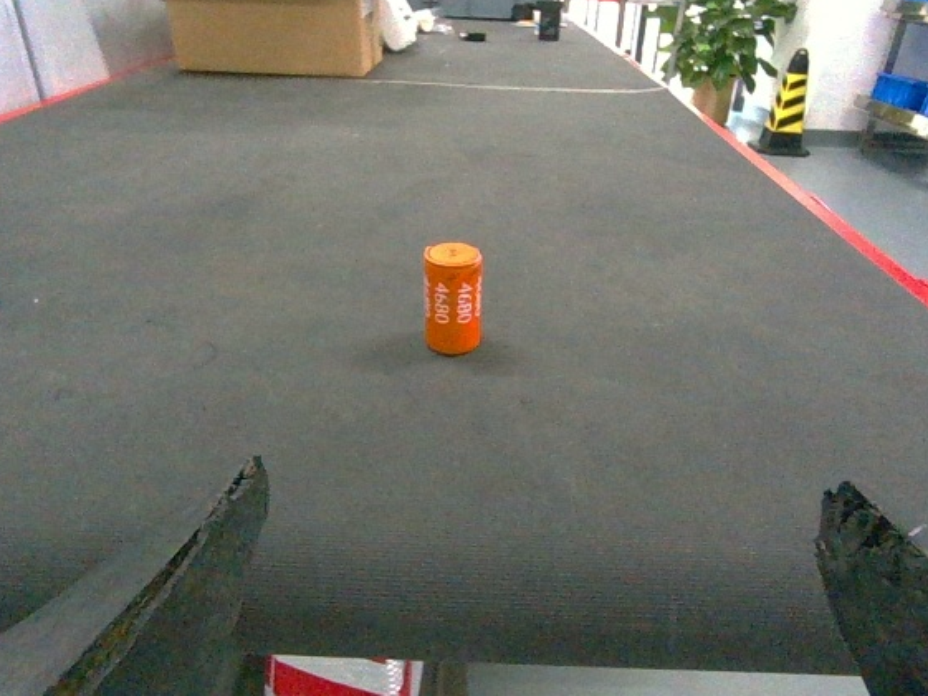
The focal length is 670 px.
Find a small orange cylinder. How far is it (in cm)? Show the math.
Pixel: (452, 265)
Endpoints: (453, 243), (453, 354)
Apparent span = 354 − 243 = 111 px
Real span ≈ 8.8 cm
Depth = focal length × real span / apparent span = 670 × 8.8 / 111 = 53.1 cm
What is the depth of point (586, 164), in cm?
103.4
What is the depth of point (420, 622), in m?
0.35
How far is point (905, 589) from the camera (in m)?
0.08
